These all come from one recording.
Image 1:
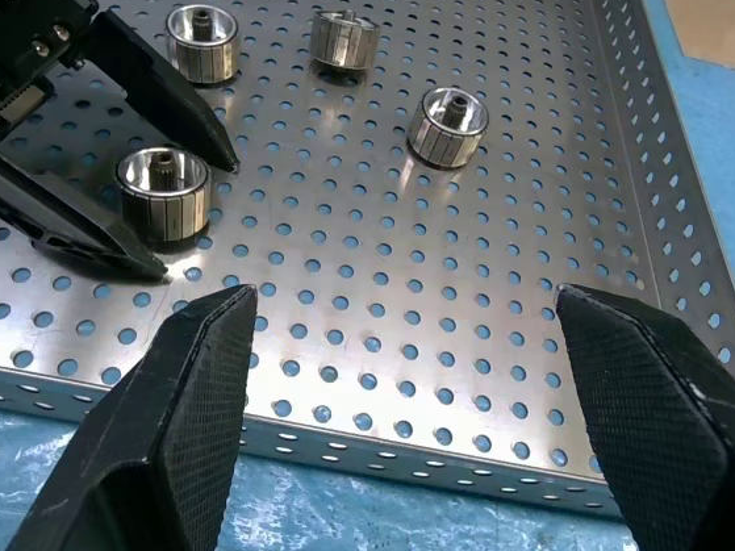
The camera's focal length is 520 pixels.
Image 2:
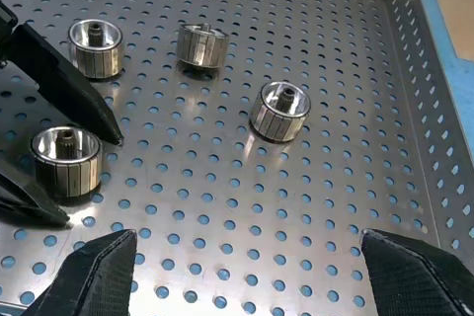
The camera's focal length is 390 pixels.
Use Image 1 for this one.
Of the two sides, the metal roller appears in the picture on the left.
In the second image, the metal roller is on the left.
